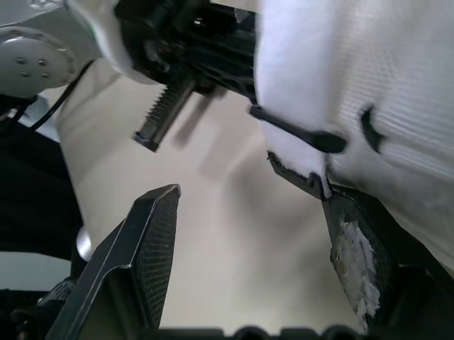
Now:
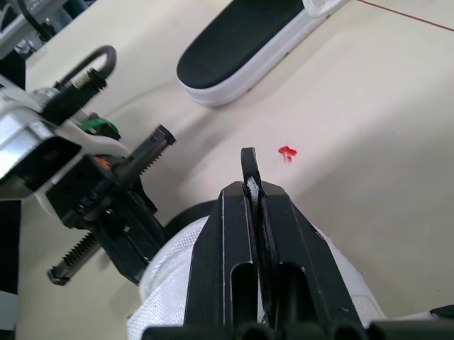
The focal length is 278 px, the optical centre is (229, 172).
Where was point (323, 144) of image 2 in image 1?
out of view
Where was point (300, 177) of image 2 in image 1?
out of view
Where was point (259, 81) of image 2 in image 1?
out of view
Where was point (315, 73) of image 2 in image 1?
out of view
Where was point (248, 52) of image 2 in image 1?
out of view
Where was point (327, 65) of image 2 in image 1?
out of view
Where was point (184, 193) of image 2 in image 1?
hidden
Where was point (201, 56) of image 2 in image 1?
out of view
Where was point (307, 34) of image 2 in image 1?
out of view
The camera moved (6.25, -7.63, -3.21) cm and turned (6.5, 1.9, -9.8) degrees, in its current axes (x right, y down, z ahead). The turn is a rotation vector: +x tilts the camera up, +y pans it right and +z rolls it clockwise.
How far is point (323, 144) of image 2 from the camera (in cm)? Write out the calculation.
Same point in image 1: out of view, so can't triangulate
Estimated depth ≈ 18.4 cm
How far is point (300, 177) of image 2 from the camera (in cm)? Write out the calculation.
Same point in image 1: out of view, so can't triangulate
Estimated depth ≈ 18.0 cm
